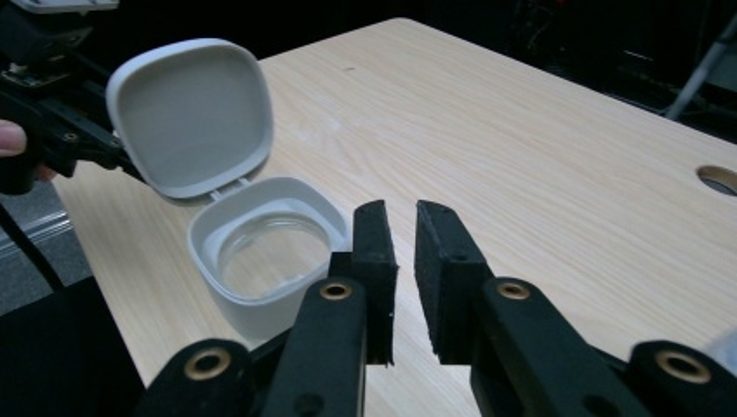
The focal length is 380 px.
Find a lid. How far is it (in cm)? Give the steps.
Pixel: (188, 92)
Endpoints: (125, 145), (265, 82)
Size in the image = √((265 - 125)² + (145 - 82)²) = 154 px
Real size ≈ 7.4 cm
Depth = focal length × real size / size in the image = 380 × 7.4 / 154 = 18.3 cm
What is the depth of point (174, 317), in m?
0.270
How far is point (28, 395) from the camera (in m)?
0.316
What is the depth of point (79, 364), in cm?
33.6
